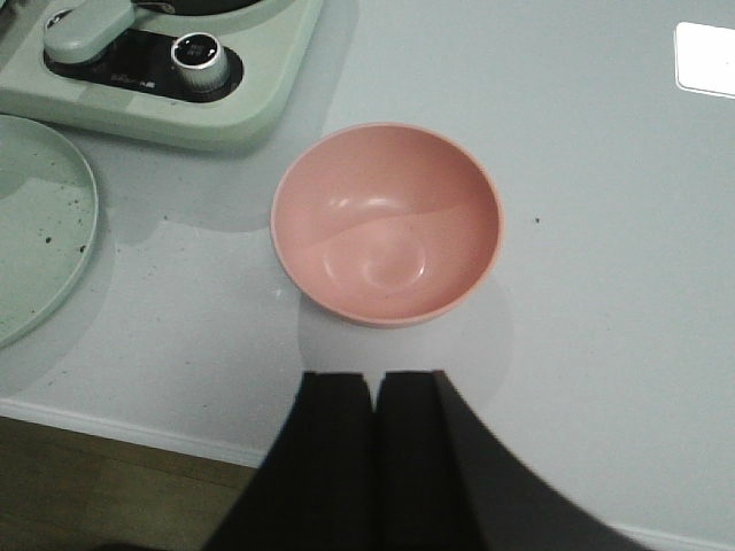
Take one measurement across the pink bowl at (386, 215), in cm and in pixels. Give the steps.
Actual span ≈ 12.8 cm
Edges: (311, 297), (460, 148)
Apparent span = √((460 - 311)² + (297 - 148)²) = 211 px
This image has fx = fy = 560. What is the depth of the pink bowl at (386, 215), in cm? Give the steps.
Depth = focal length · actual span / apparent span = 560 · 12.8 / 211 = 34.0 cm
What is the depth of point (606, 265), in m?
0.365
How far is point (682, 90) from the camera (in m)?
0.432
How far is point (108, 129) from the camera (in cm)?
37.1
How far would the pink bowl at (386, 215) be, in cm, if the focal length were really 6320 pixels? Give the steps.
Depth = focal length · actual span / apparent span = 6320 · 12.8 / 211 = 383.4 cm
